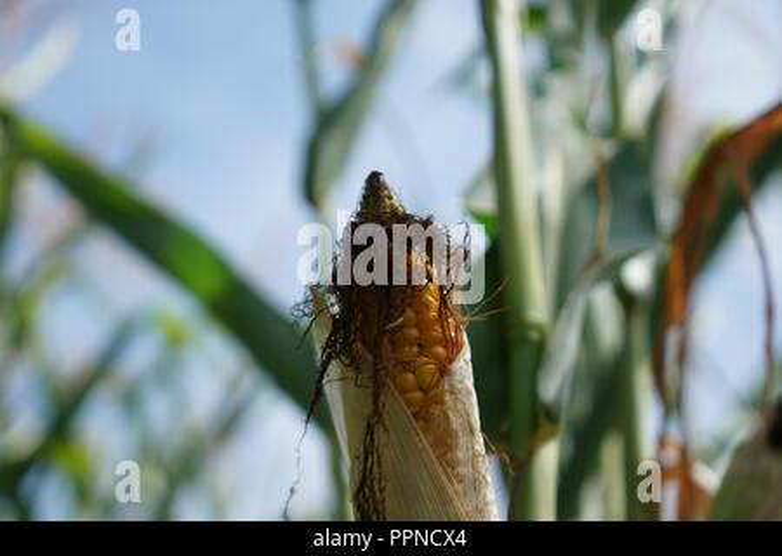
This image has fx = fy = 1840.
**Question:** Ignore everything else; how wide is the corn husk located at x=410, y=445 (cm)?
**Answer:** roughly 6.0 centimeters

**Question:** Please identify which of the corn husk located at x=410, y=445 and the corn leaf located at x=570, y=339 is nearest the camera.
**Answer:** the corn husk

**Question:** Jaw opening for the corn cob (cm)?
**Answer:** roughly 5.3 centimeters

